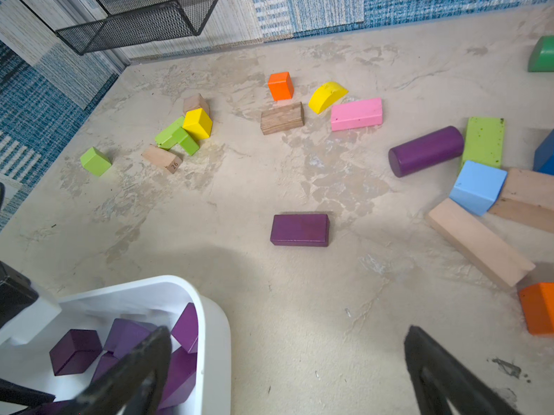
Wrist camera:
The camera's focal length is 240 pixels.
**Which direction, left or right, must x grow across the image so that the purple bar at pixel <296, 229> gets a smaller x than the purple cylinder at pixel <430, 150>?**
Right.

**Splitting the image with a vertical line between the purple bar and the purple cylinder at pixel <430, 150>, is the purple cylinder at pixel <430, 150> in the left or right part?**
Right.

**For someone looking through this camera's viewfinder, is the small dark purple matte brick at pixel <77, 349> on their right or left?**
Left.

**Which side of the small dark purple matte brick at pixel <77, 349> is its near side to the gripper, left or right, as the camera sees it?**
Right.

